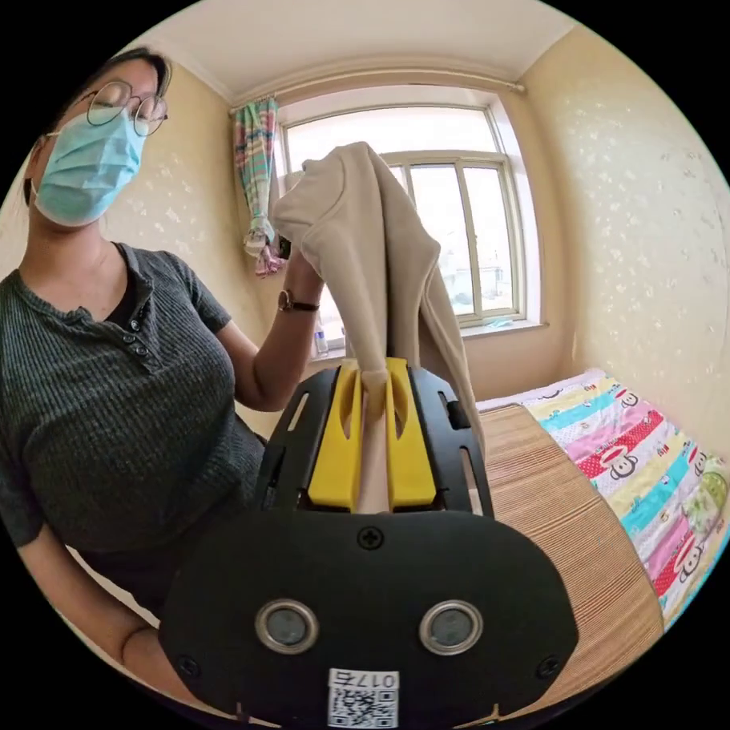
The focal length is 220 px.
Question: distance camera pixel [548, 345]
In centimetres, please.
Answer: It's 136.9 centimetres away.

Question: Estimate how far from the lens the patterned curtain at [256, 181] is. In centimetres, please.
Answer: About 102.4 centimetres from the camera.

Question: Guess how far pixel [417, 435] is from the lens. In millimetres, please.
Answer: 77 millimetres.

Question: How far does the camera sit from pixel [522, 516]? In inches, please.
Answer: Estimated at 20.7 inches.

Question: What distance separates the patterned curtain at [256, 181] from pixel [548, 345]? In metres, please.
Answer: Straight line: 2.348 metres.

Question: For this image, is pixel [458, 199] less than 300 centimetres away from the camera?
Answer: yes

